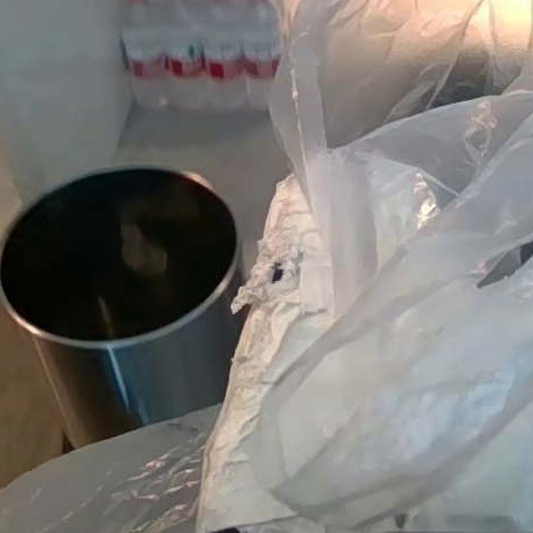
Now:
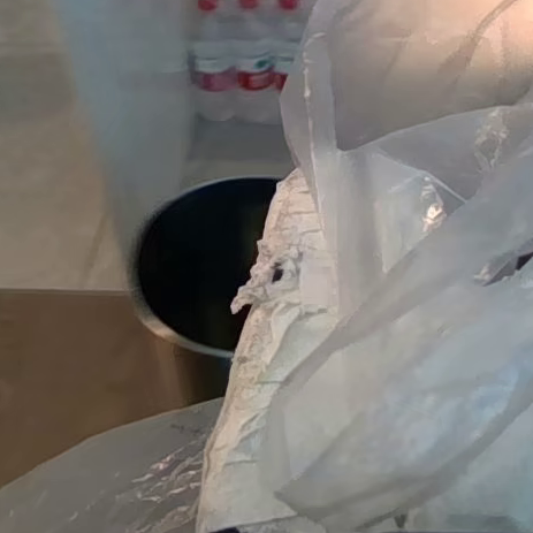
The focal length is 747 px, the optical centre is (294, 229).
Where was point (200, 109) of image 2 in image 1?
[135, 97]
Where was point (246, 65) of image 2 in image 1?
[177, 51]
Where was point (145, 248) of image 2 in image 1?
[11, 237]
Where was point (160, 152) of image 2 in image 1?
[80, 140]
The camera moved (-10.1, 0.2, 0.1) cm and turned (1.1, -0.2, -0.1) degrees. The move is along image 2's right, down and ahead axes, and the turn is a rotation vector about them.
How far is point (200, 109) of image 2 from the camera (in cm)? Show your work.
In image 1: (135, 97)
Lens distortion: small
With the camera's turn undone = (135, 97) rotated by (-1.1, 0.2, 0.1) degrees = (138, 112)
Disparity in x = 138 - 200 = -62 px
Pixels from centre = 138 - 294 = -156 px
Depth = (focal length * move right - pixels from centre * move ahead) / disparity = (747 * (-10.1) - (-156) * 0.1) / (-62) = (-7544.7 - (-15.6)) / (-62) = -7529.1 / (-62) = 121.4 cm
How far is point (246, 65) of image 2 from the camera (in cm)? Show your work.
In image 1: (177, 51)
Lens distortion: small
With the camera's turn undone = (177, 51) rotated by (-1.1, 0.2, 0.1) degrees = (180, 66)
Disparity in x = 180 - 246 = -66 px
Pixels from centre = 180 - 294 = -114 px
Depth = (focal length * move right - pixels from centre * move ahead) / disparity = (747 * (-10.1) - (-114) * 0.1) / (-66) = (-7544.7 - (-11.4)) / (-66) = -7533.3 / (-66) = 114.1 cm
